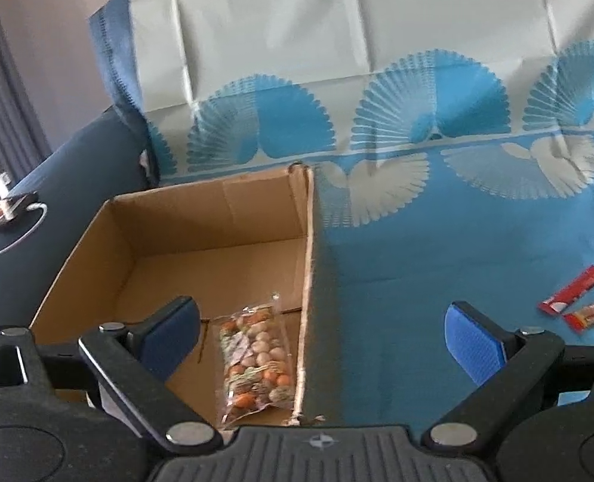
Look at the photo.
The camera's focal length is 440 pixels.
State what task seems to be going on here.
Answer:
Packaged snacks seem to be getting packed into or taken out of a box with a gripper.
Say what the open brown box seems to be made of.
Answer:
The open brown box seems to be made of cardboard.
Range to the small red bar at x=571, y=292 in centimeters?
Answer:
It's roughly 42.7 centimeters from the lens.
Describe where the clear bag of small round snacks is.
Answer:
The clear bag of small round snacks is in the open box.
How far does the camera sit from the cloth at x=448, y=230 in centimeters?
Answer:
Roughly 56.4 centimeters.
